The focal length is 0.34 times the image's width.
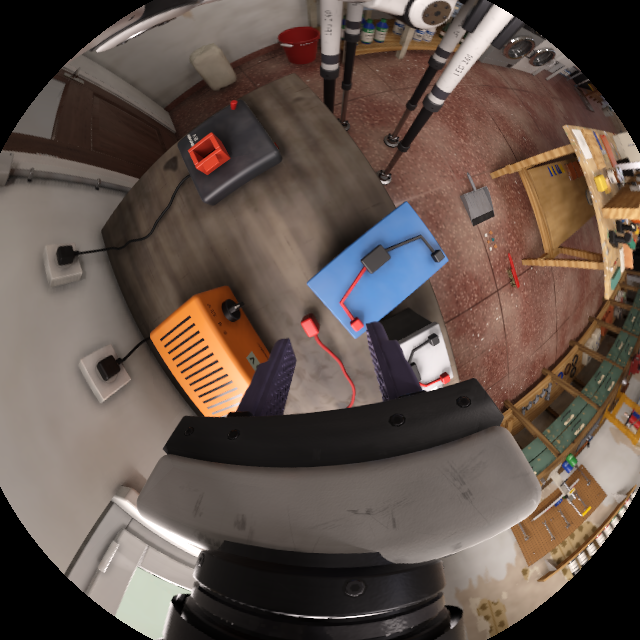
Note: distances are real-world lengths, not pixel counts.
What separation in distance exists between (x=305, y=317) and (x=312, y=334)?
30mm

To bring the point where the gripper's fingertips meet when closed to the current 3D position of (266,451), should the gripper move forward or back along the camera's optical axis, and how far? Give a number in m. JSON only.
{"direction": "back", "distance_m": 0.100}

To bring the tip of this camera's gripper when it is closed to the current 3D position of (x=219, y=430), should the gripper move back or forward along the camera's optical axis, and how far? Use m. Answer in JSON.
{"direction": "back", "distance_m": 0.090}

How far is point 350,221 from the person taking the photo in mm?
322

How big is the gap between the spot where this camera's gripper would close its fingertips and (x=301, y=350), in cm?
24.0

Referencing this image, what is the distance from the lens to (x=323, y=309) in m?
0.36

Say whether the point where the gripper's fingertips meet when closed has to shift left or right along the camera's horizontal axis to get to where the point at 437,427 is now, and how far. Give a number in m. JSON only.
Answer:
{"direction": "right", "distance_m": 0.024}

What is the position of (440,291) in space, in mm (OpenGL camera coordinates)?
(751, 178, -1206)

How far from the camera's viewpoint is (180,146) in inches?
9.75

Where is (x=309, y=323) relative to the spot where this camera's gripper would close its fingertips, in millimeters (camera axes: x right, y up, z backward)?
(-23, 11, -183)

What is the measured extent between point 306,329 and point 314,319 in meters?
0.02

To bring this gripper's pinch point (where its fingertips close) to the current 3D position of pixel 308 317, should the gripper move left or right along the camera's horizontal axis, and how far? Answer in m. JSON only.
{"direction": "left", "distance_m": 0.025}

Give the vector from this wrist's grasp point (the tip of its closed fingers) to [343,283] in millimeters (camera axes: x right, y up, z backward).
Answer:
(19, 57, -88)

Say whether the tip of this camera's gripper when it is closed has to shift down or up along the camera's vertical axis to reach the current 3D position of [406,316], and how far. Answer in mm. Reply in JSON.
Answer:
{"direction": "up", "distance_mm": 22}

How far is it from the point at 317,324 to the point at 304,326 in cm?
2.6

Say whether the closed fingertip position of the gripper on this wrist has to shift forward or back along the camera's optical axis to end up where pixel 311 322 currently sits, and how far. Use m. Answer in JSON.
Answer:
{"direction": "forward", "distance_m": 0.182}

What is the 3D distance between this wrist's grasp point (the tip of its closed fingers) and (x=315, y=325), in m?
0.19

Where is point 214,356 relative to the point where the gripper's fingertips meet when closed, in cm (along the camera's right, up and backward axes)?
(-15.3, -3.4, -12.2)

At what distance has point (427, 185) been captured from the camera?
1.03 meters

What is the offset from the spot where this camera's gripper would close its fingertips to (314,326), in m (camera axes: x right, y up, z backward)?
(-0.015, 0.006, -0.184)
